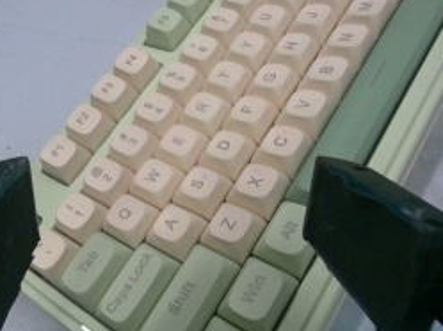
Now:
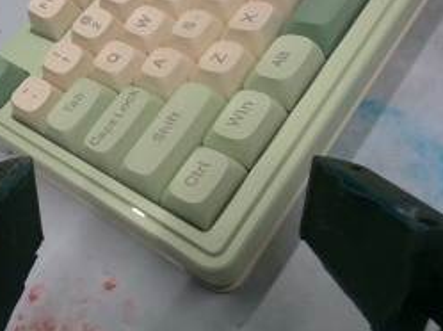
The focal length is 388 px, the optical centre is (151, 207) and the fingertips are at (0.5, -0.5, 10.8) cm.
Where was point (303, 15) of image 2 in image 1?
[306, 183]
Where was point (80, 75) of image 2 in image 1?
[94, 229]
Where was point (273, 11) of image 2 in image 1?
[278, 176]
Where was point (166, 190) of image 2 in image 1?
out of view
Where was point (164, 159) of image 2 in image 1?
out of view
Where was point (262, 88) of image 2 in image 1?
[273, 258]
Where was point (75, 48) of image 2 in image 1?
[87, 202]
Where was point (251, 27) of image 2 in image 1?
[259, 193]
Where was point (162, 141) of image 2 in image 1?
[178, 314]
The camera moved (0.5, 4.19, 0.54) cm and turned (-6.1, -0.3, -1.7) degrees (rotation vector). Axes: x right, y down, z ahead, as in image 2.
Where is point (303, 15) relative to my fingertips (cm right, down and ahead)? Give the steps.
Match in image 1: (306, 183)
Lens distortion: small
With the camera's turn undone = (306, 183) rotated by (6.1, 0.3, 1.7) degrees = (311, 146)
Shift in y = 146 - 15 = 131 px
Pixels from centre = 146 - 207 = -61 px
Depth = (focal length * move down - pixels from centre * move ahead) / shift = (388 * 4.19 - (-61) * 0.54) / 131 = (1625.72 - (-32.94)) / 131 = 1658.66 / 131 = 12.7 cm
Right of the camera = (x - centre x) * depth / focal length = (303 - 151) * 12.7 / 388 = 5.0 cm
Down from the camera = (y - centre y) * depth / focal length = (15 - 207) * 12.7 / 388 = -6.3 cm
From the fingertips = (right, down, depth) - fingertips = (5.0, -6.3, 12.7) - (0.5, -0.5, 10.8) = (4.5, -5.8, 1.9) cm
Would the fingertips close on that exact spot? no
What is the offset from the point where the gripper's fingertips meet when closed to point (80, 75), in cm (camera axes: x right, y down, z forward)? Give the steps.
Match in image 1: (94, 229)
Lens distortion: small
With the camera's turn undone = (94, 229) rotated by (6.1, 0.3, 1.7) degrees = (96, 186)
Shift in y = 186 - 75 = 111 px
Pixels from centre = 186 - 207 = -21 px
Depth = (focal length * move down - pixels from centre * move ahead) / shift = (388 * 4.19 - (-21) * 0.54) / 111 = (1625.72 - (-11.34)) / 111 = 1637.06 / 111 = 14.7 cm
Right of the camera = (x - centre x) * depth / focal length = (80 - 151) * 14.7 / 388 = -2.7 cm
Down from the camera = (y - centre y) * depth / focal length = (75 - 207) * 14.7 / 388 = -5.0 cm
From the fingertips = (right, down, depth) - fingertips = (-2.7, -5.0, 14.7) - (0.5, -0.5, 10.8) = (-3.2, -4.5, 3.9) cm
Would the fingertips close on that exact spot? no
